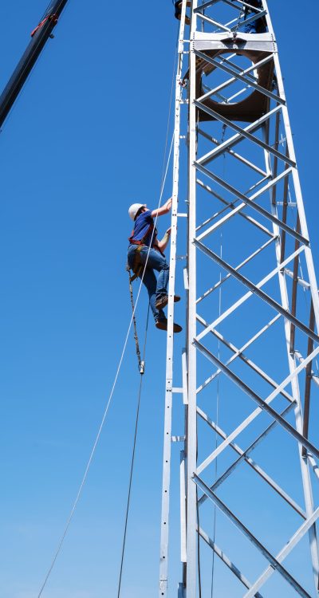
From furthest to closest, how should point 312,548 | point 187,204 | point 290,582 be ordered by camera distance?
1. point 187,204
2. point 312,548
3. point 290,582

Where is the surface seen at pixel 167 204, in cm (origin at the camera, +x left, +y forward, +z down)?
(-12, 847, -137)

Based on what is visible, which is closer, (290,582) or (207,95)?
(290,582)

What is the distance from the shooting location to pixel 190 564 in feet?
16.9

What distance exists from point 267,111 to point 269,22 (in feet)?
4.21

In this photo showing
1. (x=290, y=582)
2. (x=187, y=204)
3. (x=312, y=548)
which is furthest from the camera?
(x=187, y=204)

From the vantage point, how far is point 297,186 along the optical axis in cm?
736

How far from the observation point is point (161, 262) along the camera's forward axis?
329 inches

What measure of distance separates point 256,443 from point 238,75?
497 centimetres

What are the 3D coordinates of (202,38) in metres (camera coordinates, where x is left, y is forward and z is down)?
(-0.63, 8.65, -3.85)

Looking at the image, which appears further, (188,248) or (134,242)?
(134,242)

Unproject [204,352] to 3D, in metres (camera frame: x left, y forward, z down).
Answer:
(-0.47, 6.09, 0.55)

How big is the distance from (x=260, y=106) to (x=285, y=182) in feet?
6.49

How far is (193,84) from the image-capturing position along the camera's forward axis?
27.2 ft

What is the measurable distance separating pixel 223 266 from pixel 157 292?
1648mm

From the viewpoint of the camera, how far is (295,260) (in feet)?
23.9

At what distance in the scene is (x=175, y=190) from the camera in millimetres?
7680

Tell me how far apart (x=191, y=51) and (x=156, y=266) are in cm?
319

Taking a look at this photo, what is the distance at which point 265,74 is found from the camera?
8.79m

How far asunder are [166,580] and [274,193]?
540cm

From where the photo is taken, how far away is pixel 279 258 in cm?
804

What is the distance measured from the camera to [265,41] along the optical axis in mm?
8609
